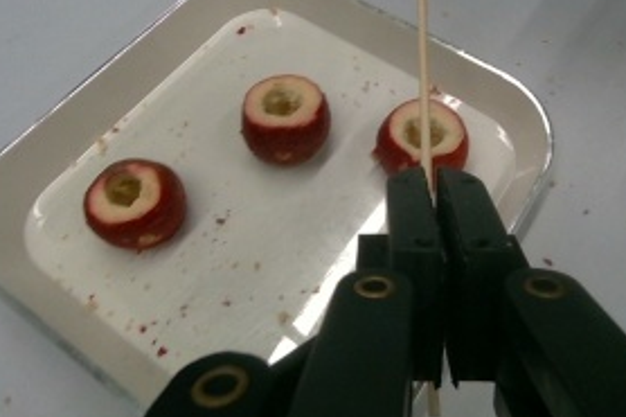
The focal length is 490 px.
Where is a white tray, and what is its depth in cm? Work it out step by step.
Pixel: (230, 287)
Endpoints: (49, 333), (410, 27)
Apparent span = √((410 − 49)² + (333 − 27)²) = 473 px
Real span ≈ 15.2 cm
Depth = focal length × real span ÷ apparent span = 490 × 15.2 ÷ 473 = 15.7 cm
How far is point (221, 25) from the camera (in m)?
0.203
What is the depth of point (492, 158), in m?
0.178
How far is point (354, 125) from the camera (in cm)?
18.3
